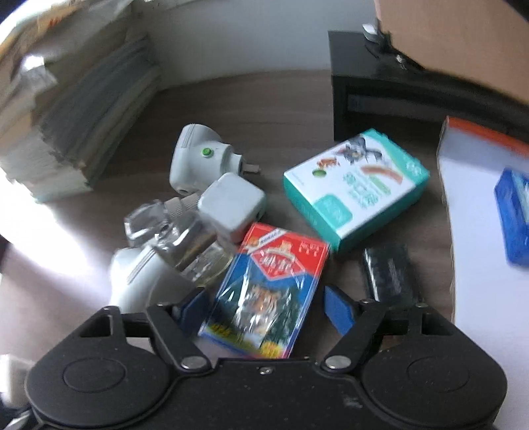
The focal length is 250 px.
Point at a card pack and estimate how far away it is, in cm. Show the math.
Location: (264, 298)
Edge pixels: (226, 274), (309, 308)
Span in pixels = √((309 − 226)² + (308 − 274)²) = 90 px
Physical span ≈ 5.8 cm
Distance from the camera = focal length × physical span / span in pixels = 250 × 5.8 / 90 = 16.1 cm
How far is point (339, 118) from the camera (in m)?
0.210
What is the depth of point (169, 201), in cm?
19.5
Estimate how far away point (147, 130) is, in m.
0.328
